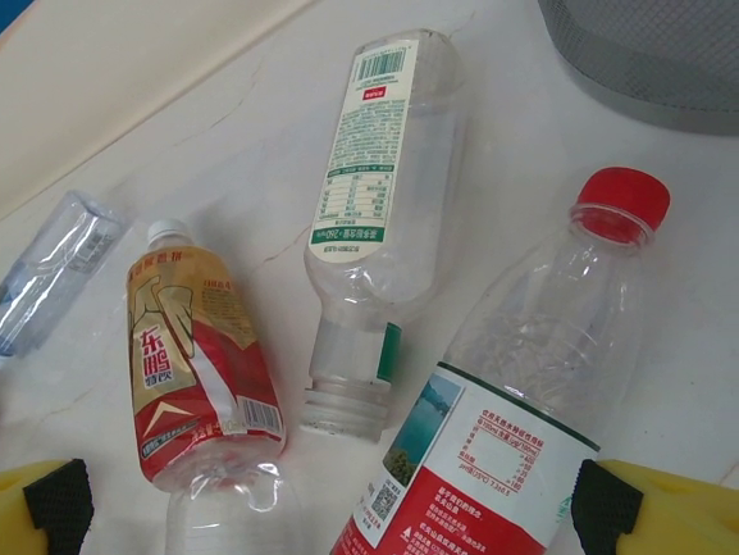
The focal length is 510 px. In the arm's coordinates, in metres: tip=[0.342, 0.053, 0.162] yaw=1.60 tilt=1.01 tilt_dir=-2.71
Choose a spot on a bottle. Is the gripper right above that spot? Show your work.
Bottle: pixel (452, 528)
Going straight down, the gripper lands at: (481, 509)
Error right in the image: about -0.010 m
Error up in the image: about -0.006 m
Image right, in the arm's axes = (cos(yaw), sin(yaw)) = (cos(1.60), sin(1.60)) = (-0.029, 1.000)
Image up, in the arm's axes = (-sin(yaw), cos(yaw)) = (-1.000, -0.029)
Move = error right * image right + error up * image up = -0.010 * (-0.029, 1.000) + (-0.006) * (-1.000, -0.029) = (0.006, -0.010) m
Target = tip + move = (0.342, 0.053) + (0.006, -0.010) = (0.348, 0.043) m
Length of the move = sqrt(0.006^2 + (-0.010)^2) = 0.012 m
Lined up (within 0.02 m)? 0.012 < 0.02, so yes
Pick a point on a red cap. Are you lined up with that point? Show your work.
Red cap: pixel (632, 191)
Going straight down, the gripper lands at: (481, 509)
Error right in the image: about 0.066 m
Error up in the image: about 0.111 m
Image right, in the arm's axes = (cos(yaw), sin(yaw)) = (cos(1.60), sin(1.60)) = (-0.029, 1.000)
Image up, in the arm's axes = (-sin(yaw), cos(yaw)) = (-1.000, -0.029)
Move = error right * image right + error up * image up = 0.066 * (-0.029, 1.000) + 0.111 * (-1.000, -0.029) = (-0.113, 0.063) m
Target = tip + move = (0.342, 0.053) + (-0.113, 0.063) = (0.229, 0.116) m
Length of the move = sqrt((-0.113)^2 + 0.063^2) = 0.129 m
Lined up (within 0.02 m)? 0.129 >= 0.02, so no
